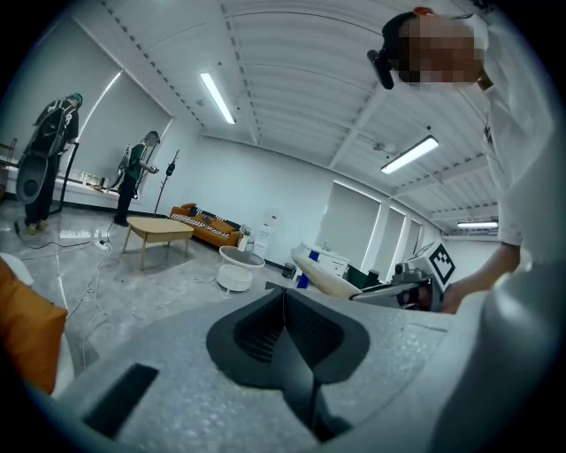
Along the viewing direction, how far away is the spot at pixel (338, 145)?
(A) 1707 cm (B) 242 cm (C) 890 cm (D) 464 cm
(B) 242 cm
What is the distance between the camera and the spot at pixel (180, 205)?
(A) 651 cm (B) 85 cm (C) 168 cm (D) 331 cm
(D) 331 cm
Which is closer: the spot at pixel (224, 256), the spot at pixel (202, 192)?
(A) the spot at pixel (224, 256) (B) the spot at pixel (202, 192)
(A) the spot at pixel (224, 256)
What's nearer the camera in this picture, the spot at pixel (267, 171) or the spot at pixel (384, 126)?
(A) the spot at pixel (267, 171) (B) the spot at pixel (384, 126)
(B) the spot at pixel (384, 126)
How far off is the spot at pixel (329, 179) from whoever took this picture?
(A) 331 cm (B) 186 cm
(A) 331 cm
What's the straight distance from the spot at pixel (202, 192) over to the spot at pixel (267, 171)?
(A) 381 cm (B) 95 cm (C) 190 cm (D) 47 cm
(C) 190 cm
